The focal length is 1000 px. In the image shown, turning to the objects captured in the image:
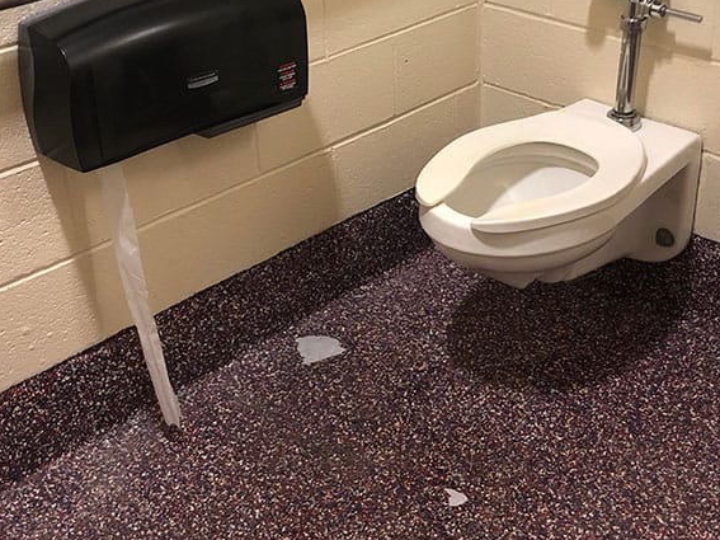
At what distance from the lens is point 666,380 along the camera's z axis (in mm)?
1892

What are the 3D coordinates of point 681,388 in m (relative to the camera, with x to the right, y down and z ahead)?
(0.61, 0.22, 1.87)

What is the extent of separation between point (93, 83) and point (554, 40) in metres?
1.02

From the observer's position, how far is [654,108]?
6.44ft

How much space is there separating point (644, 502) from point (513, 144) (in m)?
0.70

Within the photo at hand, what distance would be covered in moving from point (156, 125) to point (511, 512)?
2.78 ft

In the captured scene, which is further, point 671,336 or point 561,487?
point 671,336

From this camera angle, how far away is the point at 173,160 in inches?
69.0

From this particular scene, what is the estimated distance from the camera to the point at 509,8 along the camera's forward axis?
6.95 feet

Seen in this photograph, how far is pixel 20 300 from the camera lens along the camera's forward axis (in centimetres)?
166

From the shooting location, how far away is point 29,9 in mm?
1501

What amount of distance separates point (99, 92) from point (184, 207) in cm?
38

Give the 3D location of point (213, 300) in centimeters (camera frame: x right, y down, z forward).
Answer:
(-28, 6, 193)

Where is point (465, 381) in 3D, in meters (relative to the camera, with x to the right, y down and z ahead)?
(0.20, 0.21, 1.93)

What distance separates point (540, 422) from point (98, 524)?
0.78 meters

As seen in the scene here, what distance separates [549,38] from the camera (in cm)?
207

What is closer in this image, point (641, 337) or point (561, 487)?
point (561, 487)

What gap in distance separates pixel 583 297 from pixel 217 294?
2.55 ft

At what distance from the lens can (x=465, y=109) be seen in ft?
7.45

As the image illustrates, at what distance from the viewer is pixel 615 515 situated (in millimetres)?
1633
